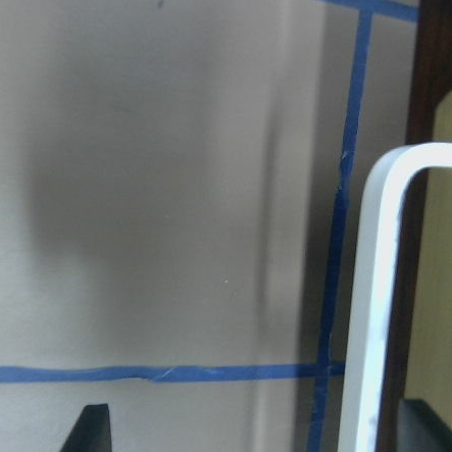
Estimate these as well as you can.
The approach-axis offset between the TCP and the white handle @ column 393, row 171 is 30mm.
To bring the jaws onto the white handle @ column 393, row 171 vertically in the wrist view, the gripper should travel 82mm up.
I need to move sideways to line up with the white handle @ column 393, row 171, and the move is 56mm right.
